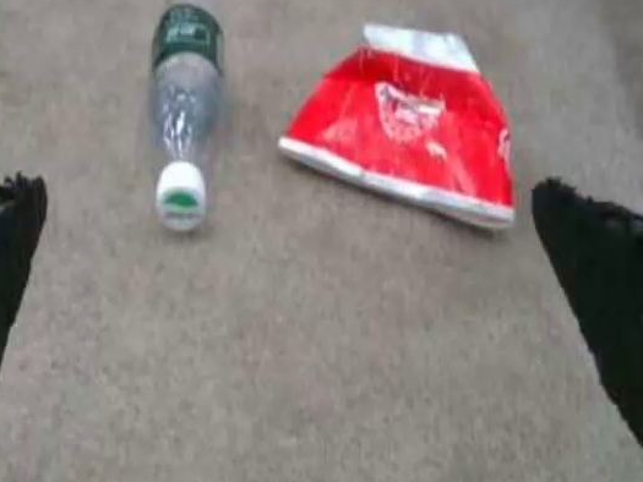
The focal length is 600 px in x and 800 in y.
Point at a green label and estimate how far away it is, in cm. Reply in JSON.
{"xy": [190, 29], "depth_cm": 43.3}
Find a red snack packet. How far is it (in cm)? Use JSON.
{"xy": [402, 121], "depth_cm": 41.8}
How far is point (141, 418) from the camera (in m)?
0.301
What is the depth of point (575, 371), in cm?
32.7
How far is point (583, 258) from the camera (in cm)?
10.8
